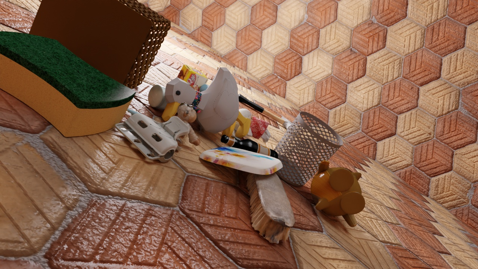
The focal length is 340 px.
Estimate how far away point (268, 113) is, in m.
1.74
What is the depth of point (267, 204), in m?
0.75
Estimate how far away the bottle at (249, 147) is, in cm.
100.3
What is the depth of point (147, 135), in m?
0.70
